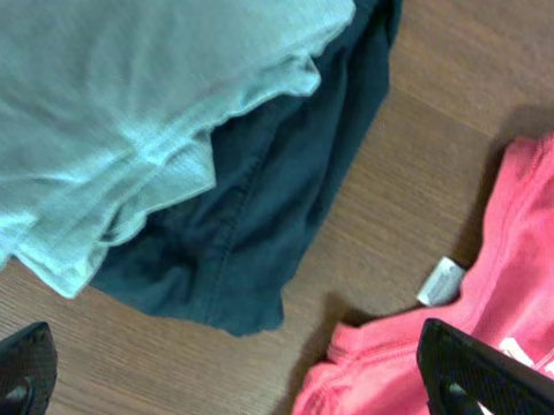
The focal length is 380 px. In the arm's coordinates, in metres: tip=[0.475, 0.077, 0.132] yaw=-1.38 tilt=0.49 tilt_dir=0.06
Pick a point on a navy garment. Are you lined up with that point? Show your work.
Navy garment: pixel (204, 269)
Going straight down, the gripper lands at: (224, 280)
Gap right in the picture ≈ -0.010 m
Gap up in the picture ≈ 0.006 m
Picture right, in the arm's axes = (cos(yaw), sin(yaw)) = (cos(-1.38), sin(-1.38)) = (0.190, -0.982)
Picture up, in the arm's axes = (-sin(yaw), cos(yaw)) = (0.982, 0.190)
Move = gap right × picture right + gap up × picture up = -0.010 × (0.190, -0.982) + 0.006 × (0.982, 0.190) = (0.004, 0.011) m
Target = tip + move = (0.475, 0.077) + (0.004, 0.011) = (0.479, 0.088) m
Distance to move = √(0.004² + 0.011²) = 0.012 m
Lined up (within 0.02 m)? 0.012 < 0.02, so yes
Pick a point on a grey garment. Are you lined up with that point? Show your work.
Grey garment: pixel (50, 103)
Going straight down, the gripper lands at: (224, 280)
Gap right in the picture ≈ -0.068 m
Gap up in the picture ≈ 0.074 m
Picture right, in the arm's axes = (cos(yaw), sin(yaw)) = (cos(-1.38), sin(-1.38)) = (0.190, -0.982)
Picture up, in the arm's axes = (-sin(yaw), cos(yaw)) = (0.982, 0.190)
Move = gap right × picture right + gap up × picture up = -0.068 × (0.190, -0.982) + 0.074 × (0.982, 0.190) = (0.060, 0.081) m
Target = tip + move = (0.475, 0.077) + (0.060, 0.081) = (0.535, 0.158) m
Distance to move = √(0.060² + 0.081²) = 0.101 m
Lined up (within 0.02 m)? 0.101 ≥ 0.02, so no
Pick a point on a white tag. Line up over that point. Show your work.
White tag: pixel (440, 289)
Going straight down, the gripper lands at: (224, 280)
Gap right in the picture ≈ 0.143 m
Gap up in the picture ≈ -0.012 m
Picture right, in the arm's axes = (cos(yaw), sin(yaw)) = (cos(-1.38), sin(-1.38)) = (0.190, -0.982)
Picture up, in the arm's axes = (-sin(yaw), cos(yaw)) = (0.982, 0.190)
Move = gap right × picture right + gap up × picture up = 0.143 × (0.190, -0.982) + (-0.012) × (0.982, 0.190) = (0.015, -0.143) m
Target = tip + move = (0.475, 0.077) + (0.015, -0.143) = (0.490, -0.066) m
Distance to move = √(0.015² + (-0.143)²) = 0.144 m
Lined up already (within 0.02 m)? 0.144 ≥ 0.02, so no
